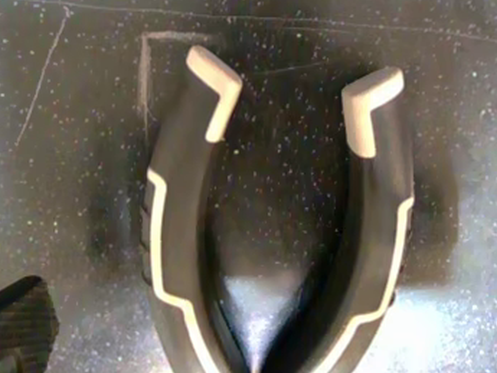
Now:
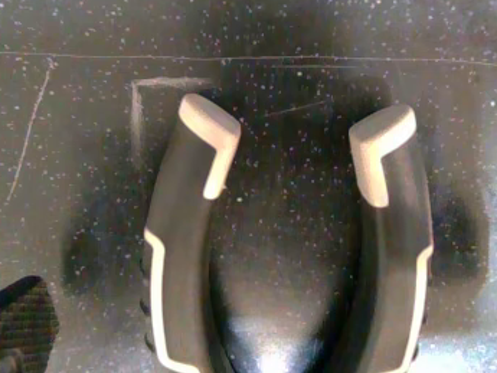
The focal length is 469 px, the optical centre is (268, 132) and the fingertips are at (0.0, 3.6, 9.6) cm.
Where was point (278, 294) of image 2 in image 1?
[268, 244]
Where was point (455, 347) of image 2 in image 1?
[430, 302]
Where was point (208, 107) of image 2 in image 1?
[213, 58]
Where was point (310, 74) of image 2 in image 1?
[308, 36]
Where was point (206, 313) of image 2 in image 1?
[201, 255]
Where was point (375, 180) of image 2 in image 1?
[364, 132]
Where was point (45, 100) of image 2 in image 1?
[59, 46]
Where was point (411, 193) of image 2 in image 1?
[396, 147]
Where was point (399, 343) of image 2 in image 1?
[379, 283]
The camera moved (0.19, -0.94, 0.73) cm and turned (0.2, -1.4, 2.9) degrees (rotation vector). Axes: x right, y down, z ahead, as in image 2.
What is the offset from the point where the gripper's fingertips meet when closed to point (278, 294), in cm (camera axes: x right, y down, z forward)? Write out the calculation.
Match in image 1: (268, 244)
Lens distortion: small
With the camera's turn undone = (268, 244) rotated by (-0.2, 1.4, -2.9) degrees = (285, 245)
Parallax in y = 245 - 294 = -49 px
Pixels from centre = 245 - 132 = 113 px
Depth = (focal length · move down - pixels from centre · move ahead) / parallax = (469 · (-0.94) - 113 · 0.73) / (-49) = (-440.86 - 82.49) / (-49) = -523.35 / (-49) = 10.7 cm
Right of the camera = (x - centre x) · depth / focal length = (278 - 268) · 10.7 / 469 = 0.2 cm
Down from the camera = (y - centre y) · depth / focal length = (294 - 132) · 10.7 / 469 = 3.7 cm
From the fingertips = (right, down, depth) - fingertips = (0.2, 3.7, 10.7) - (0.0, 3.6, 9.6) = (0.2, 0.1, 1.1) cm
If I closed now, would that point be between the fingertips? maybe
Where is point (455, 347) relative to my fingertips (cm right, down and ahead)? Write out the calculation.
Match in image 1: (430, 302)
Lens distortion: small
With the camera's turn undone = (430, 302) rotated by (-0.2, 1.4, -2.9) degrees = (452, 297)
Parallax in y = 297 - 347 = -50 px
Pixels from centre = 297 - 132 = 165 px
Depth = (focal length · move down - pixels from centre · move ahead) / parallax = (469 · (-0.94) - 165 · 0.73) / (-50) = (-440.86 - 120.45) / (-50) = -561.31 / (-50) = 11.2 cm
Right of the camera = (x - centre x) · depth / focal length = (455 - 268) · 11.2 / 469 = 4.5 cm
Down from the camera = (y - centre y) · depth / focal length = (347 - 132) · 11.2 / 469 = 5.1 cm
From the fingertips = (right, down, depth) - fingertips = (4.5, 5.1, 11.2) - (0.0, 3.6, 9.6) = (4.5, 1.5, 1.6) cm
If I closed now, would that point be between the fingertips? no
